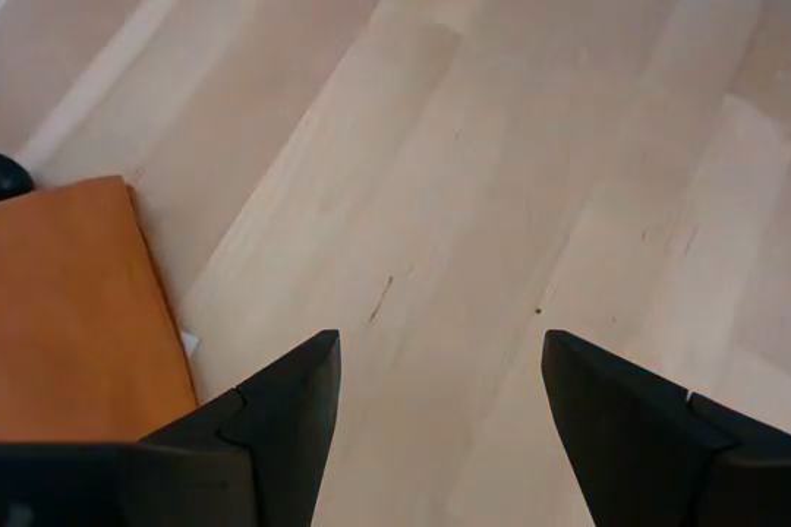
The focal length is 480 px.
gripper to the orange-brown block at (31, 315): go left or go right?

Left.

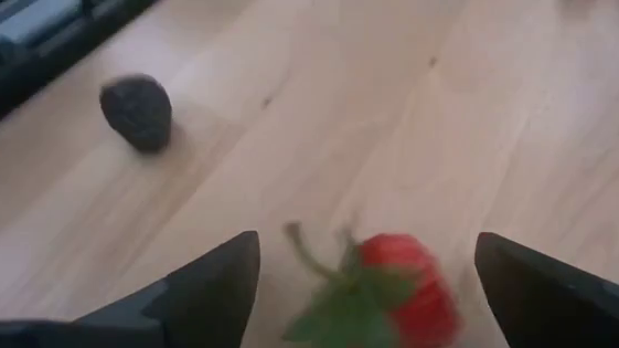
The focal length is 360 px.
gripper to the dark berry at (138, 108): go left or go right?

Left.

